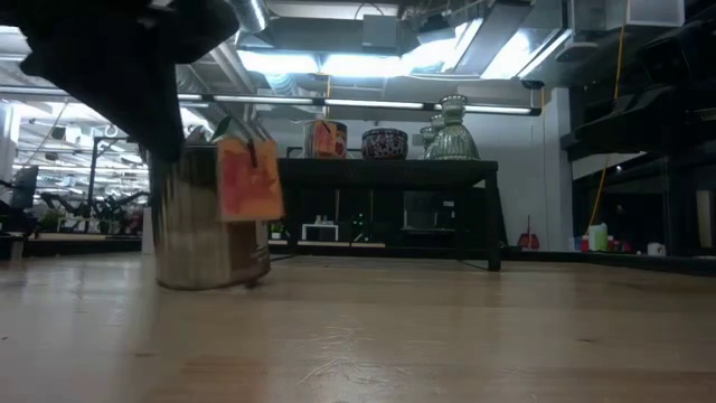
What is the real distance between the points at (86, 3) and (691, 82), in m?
0.48
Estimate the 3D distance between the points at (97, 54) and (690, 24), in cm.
46.5
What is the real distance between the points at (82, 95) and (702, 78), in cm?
47.9
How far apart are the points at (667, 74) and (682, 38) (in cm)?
3.8
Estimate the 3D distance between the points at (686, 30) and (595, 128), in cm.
11.0
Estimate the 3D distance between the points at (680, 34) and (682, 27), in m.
0.01
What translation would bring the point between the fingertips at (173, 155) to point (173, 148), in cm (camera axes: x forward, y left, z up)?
-0.6, -0.3, 0.3
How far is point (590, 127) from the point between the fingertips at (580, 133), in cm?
1.0
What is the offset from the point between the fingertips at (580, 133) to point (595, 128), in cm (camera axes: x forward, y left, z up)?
-0.7, -1.1, 0.4
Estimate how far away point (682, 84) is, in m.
0.35
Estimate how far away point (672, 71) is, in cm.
35.0
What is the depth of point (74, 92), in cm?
19.9
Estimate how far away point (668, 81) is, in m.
0.36
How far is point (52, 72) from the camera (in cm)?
19.3
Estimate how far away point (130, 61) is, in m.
0.19
